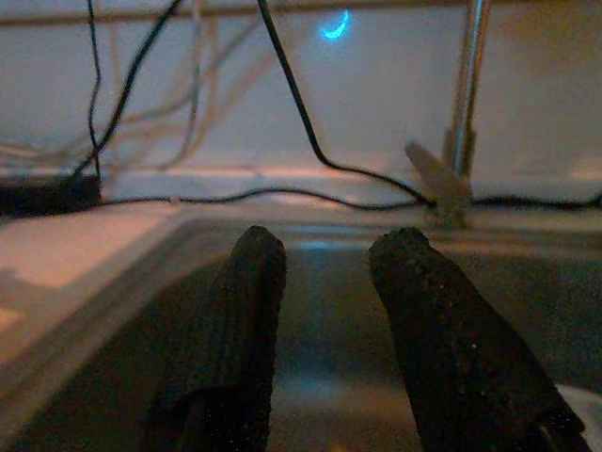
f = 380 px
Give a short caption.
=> Two dark, fabric-covered gripper fingers extend over a metal sink with black cables running behind it.
dist point (55,309) to the faucet @ (461,123), in inches? A rough figure will do.
=> About 14 inches
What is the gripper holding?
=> Nothing
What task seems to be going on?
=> Reaching over a sink
What's the z-distance of point (220,159) from the camera, in inches? A rough figure will do.
=> About 17 inches
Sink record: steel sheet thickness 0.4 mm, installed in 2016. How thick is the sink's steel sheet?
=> The sink's steel sheet is 0.4 mm thick.
From the camera's point of view, is the faucet @ (461,123) more than 6 inches away? Return a boolean.
=> True
